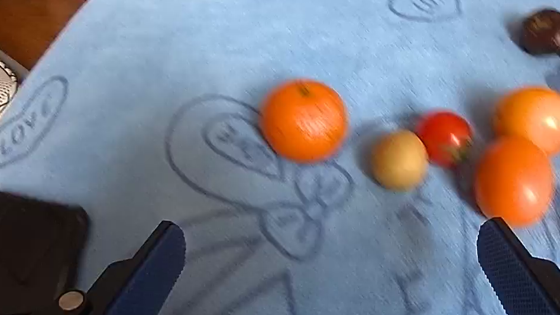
A guess about which side of the mandarin at 303,119 the orange tomato at 513,180 is on turned out correct. Which side was guessed, right or left?
a. right
b. left
a. right
If the mandarin at 303,119 and the orange tomato at 513,180 traded places in a tray, with the mandarin at 303,119 moving to where the orange tomato at 513,180 is, which way in the image would the mandarin at 303,119 move, right or left?
a. right
b. left
a. right
Does moving the longan to the image centre require increasing its x-coordinate?
a. no
b. yes
a. no
Hooking the longan and towing it leftward across the picture would take it which way, toward the centre or away from the centre?
a. away from the centre
b. toward the centre
b. toward the centre
